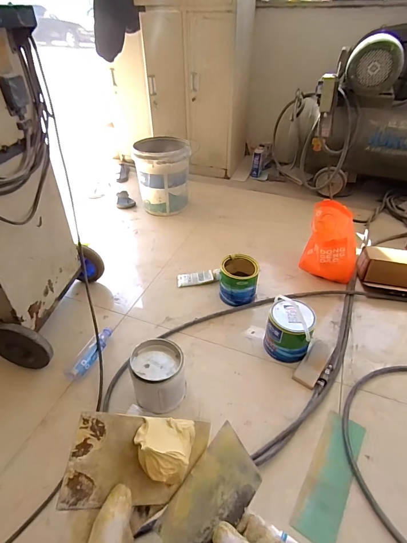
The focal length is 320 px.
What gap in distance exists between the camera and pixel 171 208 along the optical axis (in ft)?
6.025

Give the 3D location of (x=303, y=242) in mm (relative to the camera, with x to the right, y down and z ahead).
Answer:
(510, -147, 1622)

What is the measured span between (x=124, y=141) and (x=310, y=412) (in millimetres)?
2292

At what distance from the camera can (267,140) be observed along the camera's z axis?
96.65 inches

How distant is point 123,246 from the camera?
5.238 feet

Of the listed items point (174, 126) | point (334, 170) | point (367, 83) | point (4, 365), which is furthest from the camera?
point (174, 126)

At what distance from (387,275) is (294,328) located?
1.899ft

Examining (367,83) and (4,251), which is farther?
(367,83)

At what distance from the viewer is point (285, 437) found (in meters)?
0.873

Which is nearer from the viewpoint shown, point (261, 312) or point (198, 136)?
point (261, 312)

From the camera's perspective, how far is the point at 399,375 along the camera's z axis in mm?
1043

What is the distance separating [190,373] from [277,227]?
1014 mm

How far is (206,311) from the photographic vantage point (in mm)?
1264

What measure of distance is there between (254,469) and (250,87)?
2.490 meters

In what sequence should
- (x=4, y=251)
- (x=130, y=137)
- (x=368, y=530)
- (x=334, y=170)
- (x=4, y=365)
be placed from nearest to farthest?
(x=368, y=530) → (x=4, y=251) → (x=4, y=365) → (x=334, y=170) → (x=130, y=137)

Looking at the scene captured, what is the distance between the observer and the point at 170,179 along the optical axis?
172.9 cm

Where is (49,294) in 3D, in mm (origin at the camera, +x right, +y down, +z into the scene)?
(-537, 81, 1111)

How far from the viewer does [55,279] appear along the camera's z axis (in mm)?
1138

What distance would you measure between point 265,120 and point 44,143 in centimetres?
186.4

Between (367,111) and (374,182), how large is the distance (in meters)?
0.469

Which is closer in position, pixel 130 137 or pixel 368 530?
pixel 368 530

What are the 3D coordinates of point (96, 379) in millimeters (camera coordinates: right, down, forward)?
(-338, 342, 1011)

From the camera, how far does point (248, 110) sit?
2.407 metres
